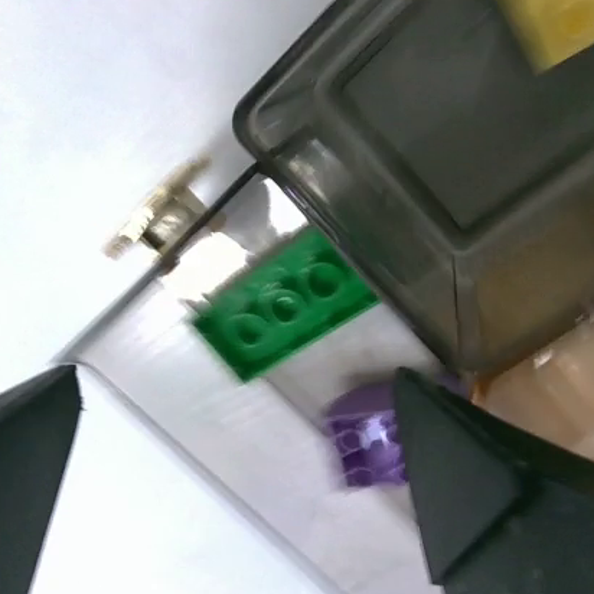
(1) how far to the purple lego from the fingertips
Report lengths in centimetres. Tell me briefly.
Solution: 6.2 centimeters.
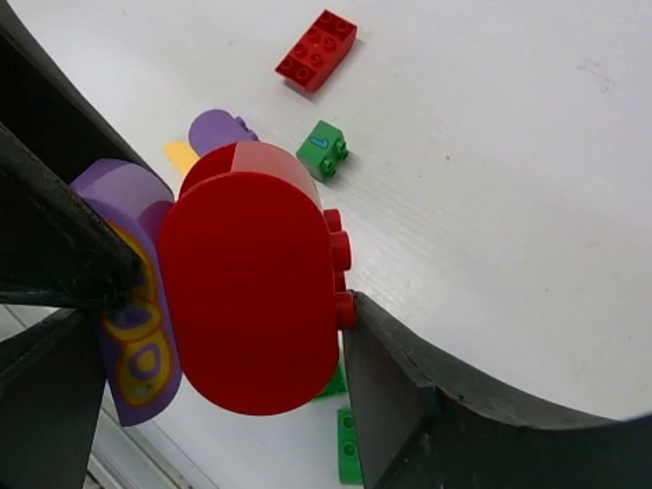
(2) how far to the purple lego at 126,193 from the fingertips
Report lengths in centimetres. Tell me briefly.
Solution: 4.2 centimeters.
